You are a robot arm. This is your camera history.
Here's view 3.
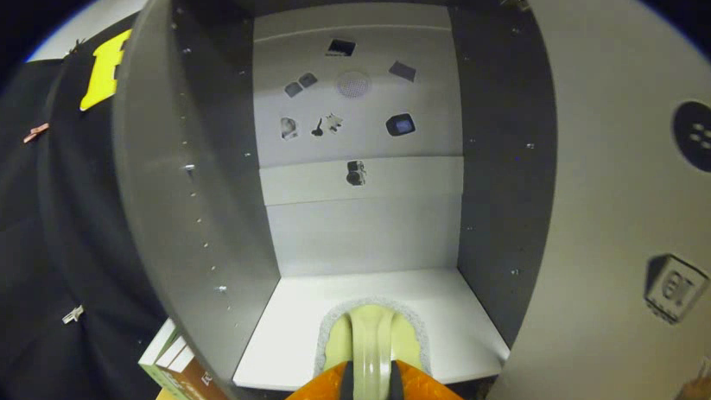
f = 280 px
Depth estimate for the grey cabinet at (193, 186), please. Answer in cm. Measured from the camera, the grey cabinet at (193, 186) is 26.7 cm away.
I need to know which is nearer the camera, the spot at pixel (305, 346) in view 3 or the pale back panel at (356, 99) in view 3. In the comparison between the spot at pixel (305, 346) in view 3 and the pale back panel at (356, 99) in view 3, the closer to the camera is the spot at pixel (305, 346) in view 3.
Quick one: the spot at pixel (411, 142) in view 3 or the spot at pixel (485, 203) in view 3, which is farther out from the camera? Depth comparison of the spot at pixel (485, 203) in view 3 and the spot at pixel (411, 142) in view 3: the farther is the spot at pixel (411, 142) in view 3.
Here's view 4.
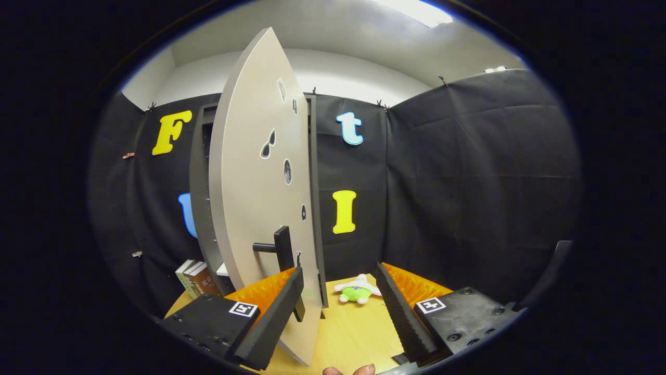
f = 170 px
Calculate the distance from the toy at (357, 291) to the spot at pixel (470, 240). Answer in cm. The distance separating the toy at (357, 291) and the spot at pixel (470, 240) is roughly 69.1 cm.
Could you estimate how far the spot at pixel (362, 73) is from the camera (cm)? The z-distance from the camera to the spot at pixel (362, 73) is 121.2 cm.
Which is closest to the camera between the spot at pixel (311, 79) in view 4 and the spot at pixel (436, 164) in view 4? Of the spot at pixel (311, 79) in view 4 and the spot at pixel (436, 164) in view 4, the shallower in depth is the spot at pixel (436, 164) in view 4.
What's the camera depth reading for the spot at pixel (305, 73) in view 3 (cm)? The scene depth at the spot at pixel (305, 73) in view 3 is 42.1 cm.
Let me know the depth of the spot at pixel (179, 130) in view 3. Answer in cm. From the lens, the spot at pixel (179, 130) in view 3 is about 24.1 cm away.
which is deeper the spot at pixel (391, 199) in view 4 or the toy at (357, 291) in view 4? Of the spot at pixel (391, 199) in view 4 and the toy at (357, 291) in view 4, the camera is farther from the spot at pixel (391, 199) in view 4.
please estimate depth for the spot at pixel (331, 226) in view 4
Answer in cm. From where the picture was taken, the spot at pixel (331, 226) in view 4 is about 123.6 cm away.
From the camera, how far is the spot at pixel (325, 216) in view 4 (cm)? Judging by eye, the spot at pixel (325, 216) in view 4 is 120.9 cm from the camera.
